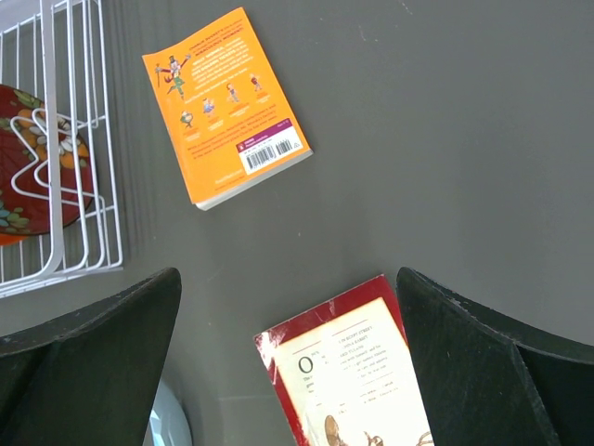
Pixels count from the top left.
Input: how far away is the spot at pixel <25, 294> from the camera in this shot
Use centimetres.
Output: Approximately 42.7 centimetres
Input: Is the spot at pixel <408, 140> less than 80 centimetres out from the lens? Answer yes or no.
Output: Yes
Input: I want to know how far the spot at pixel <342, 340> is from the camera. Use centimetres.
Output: Approximately 30.8 centimetres
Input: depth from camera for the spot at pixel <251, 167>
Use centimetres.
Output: Approximately 36.1 centimetres
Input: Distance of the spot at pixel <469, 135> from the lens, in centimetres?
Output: Approximately 32.5 centimetres
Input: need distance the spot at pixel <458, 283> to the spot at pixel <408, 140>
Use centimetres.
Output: Approximately 13.6 centimetres
